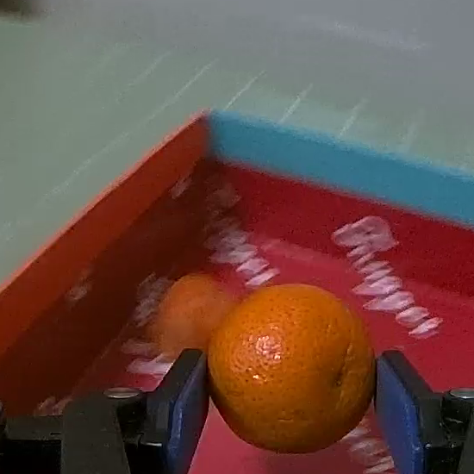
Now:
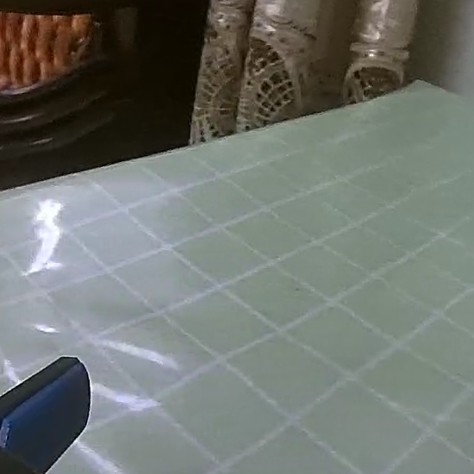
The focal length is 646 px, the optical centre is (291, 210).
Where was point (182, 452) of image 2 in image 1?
out of view
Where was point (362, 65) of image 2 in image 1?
out of view
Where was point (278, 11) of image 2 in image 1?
out of view
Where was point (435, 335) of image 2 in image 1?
out of view
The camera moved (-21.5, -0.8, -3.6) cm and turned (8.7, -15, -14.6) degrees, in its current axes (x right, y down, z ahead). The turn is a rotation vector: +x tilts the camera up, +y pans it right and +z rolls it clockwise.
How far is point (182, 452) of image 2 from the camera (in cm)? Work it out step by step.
Match in image 1: out of view, so can't triangulate
Depth ≈ 19.0 cm
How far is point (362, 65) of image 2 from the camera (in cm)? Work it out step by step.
Match in image 1: out of view, so can't triangulate
Depth ≈ 63.6 cm
